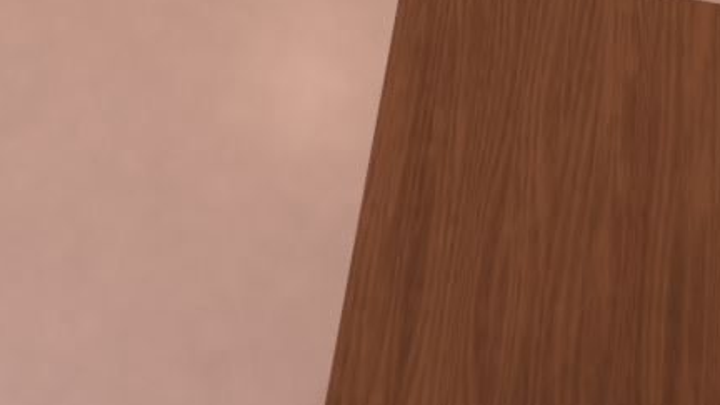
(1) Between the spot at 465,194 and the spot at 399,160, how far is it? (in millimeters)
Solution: Roughly 34 mm.
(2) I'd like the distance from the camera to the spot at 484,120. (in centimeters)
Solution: Roughly 30.0 cm.
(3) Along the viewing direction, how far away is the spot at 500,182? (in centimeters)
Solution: Roughly 29.3 cm.
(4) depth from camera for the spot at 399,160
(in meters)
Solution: Roughly 0.295 m.
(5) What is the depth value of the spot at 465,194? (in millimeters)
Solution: Roughly 292 mm.
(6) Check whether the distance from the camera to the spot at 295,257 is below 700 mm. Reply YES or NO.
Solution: NO.
